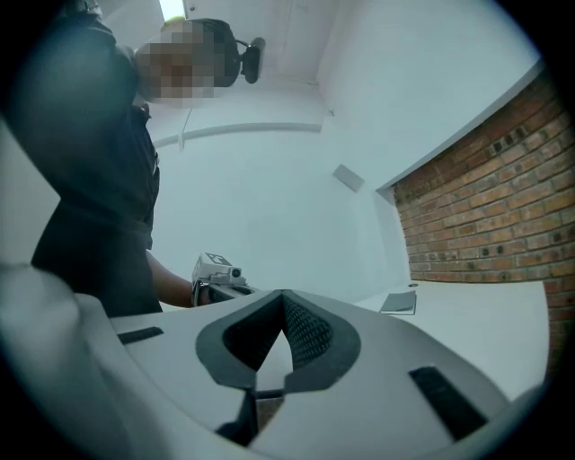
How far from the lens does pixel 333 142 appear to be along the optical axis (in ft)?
3.283

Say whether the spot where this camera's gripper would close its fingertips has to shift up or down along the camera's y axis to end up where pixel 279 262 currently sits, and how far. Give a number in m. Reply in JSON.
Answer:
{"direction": "down", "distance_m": 0.152}

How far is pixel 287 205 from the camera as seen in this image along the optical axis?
84.4 cm

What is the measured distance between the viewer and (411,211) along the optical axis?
0.715 meters

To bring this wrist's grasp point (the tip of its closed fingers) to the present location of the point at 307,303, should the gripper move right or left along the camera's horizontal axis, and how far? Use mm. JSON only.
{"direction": "right", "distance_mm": 22}

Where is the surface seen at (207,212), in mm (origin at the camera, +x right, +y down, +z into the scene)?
(-490, -90, 768)

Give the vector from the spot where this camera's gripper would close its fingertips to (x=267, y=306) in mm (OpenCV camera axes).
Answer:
(-6, 2, -22)

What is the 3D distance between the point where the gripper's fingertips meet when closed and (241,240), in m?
0.700

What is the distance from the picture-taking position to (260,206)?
32.34 inches

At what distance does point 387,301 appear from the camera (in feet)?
2.062

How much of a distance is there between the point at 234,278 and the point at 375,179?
1027mm

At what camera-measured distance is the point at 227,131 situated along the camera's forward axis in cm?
93.6

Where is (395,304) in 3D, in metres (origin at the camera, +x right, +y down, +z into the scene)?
(0.597, 0.421, 0.562)

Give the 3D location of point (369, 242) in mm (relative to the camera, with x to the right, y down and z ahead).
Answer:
(576, 104, 850)

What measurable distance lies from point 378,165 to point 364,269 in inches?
27.92

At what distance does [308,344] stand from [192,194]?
3.283 ft

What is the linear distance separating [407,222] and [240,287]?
1060 millimetres

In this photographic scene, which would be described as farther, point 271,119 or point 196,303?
point 271,119

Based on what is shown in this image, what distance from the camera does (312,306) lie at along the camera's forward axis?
8.0 centimetres

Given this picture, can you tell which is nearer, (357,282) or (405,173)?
(405,173)

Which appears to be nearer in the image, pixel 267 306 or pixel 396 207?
pixel 267 306

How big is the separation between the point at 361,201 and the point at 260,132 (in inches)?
38.02

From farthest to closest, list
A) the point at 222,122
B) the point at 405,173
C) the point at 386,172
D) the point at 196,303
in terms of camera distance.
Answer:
the point at 222,122 → the point at 386,172 → the point at 405,173 → the point at 196,303

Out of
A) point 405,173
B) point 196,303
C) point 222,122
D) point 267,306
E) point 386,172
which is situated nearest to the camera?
point 267,306

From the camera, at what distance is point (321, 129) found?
104.3 centimetres

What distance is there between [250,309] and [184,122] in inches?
61.16

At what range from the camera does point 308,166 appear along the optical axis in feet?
3.054
